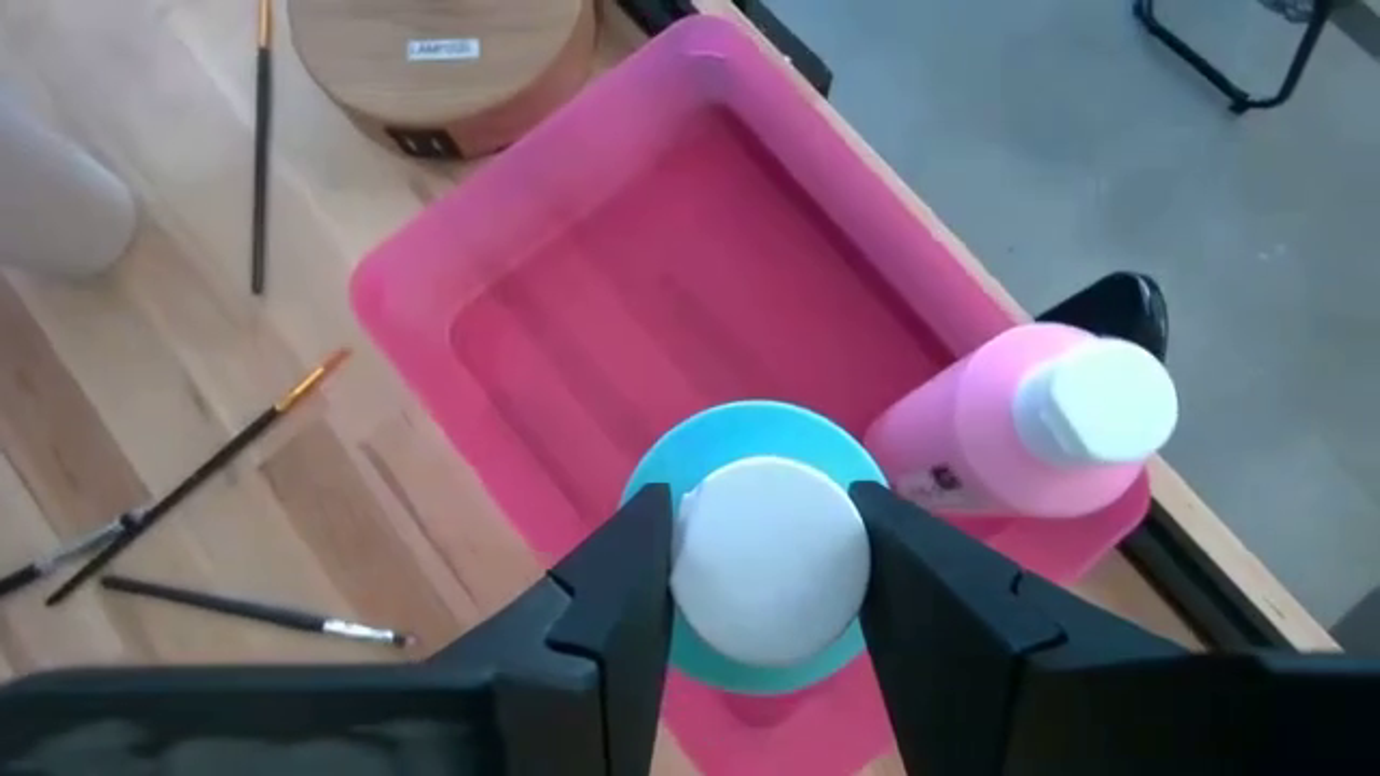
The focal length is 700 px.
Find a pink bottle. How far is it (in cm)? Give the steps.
Pixel: (1014, 432)
Edge pixels: (977, 350), (1087, 515)
Apparent size = √((1087 − 977)² + (515 − 350)²) = 198 px
Actual size ≈ 4.9 cm
Depth = focal length × actual size / apparent size = 700 × 4.9 / 198 = 17.3 cm
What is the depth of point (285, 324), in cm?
33.1
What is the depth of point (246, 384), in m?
0.326
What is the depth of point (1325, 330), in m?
1.197
